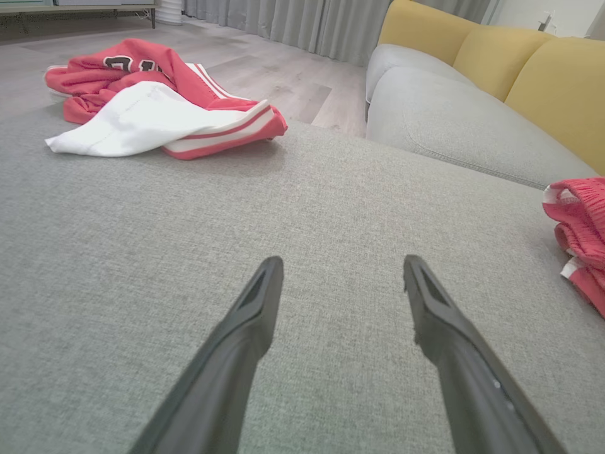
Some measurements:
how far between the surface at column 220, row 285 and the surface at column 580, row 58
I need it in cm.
That's roughly 140.0 centimetres.
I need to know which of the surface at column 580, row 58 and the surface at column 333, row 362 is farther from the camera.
The surface at column 580, row 58 is the farther one.
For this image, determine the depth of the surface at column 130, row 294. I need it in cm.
The surface at column 130, row 294 sits about 16.3 centimetres away.
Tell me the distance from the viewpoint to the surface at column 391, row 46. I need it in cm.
About 217.0 centimetres.
